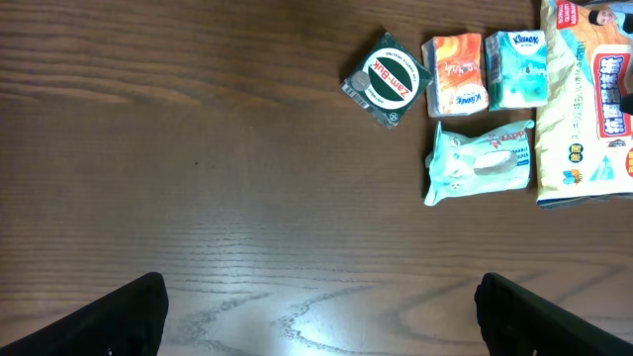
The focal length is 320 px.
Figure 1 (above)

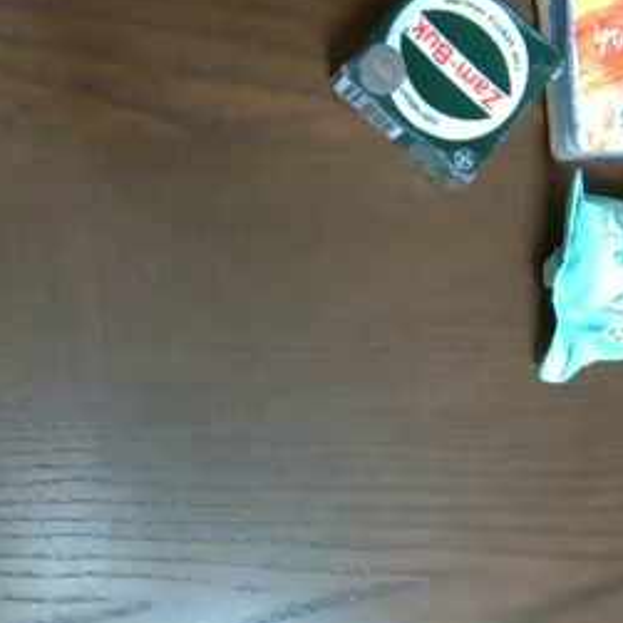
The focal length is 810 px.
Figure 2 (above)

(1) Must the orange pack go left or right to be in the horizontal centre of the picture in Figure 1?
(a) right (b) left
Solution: b
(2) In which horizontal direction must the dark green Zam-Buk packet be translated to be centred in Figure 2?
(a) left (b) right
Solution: a
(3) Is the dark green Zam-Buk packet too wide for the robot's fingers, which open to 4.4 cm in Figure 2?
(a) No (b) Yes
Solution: b
